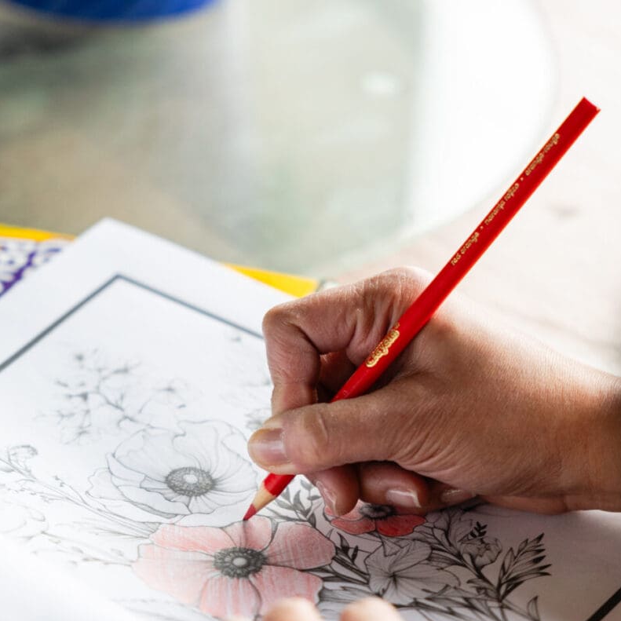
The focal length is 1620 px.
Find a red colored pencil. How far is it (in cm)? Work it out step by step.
Pixel: (450, 277)
Edge pixels: (244, 517), (591, 106)
Apparent span = sqrt((591 - 244)**2 + (517 - 106)**2) = 538 px
Actual span ~ 16.1 cm
Depth = focal length * actual span / apparent span = 1620 * 16.1 / 538 = 48.5 cm
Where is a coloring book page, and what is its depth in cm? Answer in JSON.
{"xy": [177, 482], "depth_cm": 49.9}
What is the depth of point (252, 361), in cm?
54.7
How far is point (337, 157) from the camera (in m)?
0.737
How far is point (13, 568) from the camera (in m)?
0.423
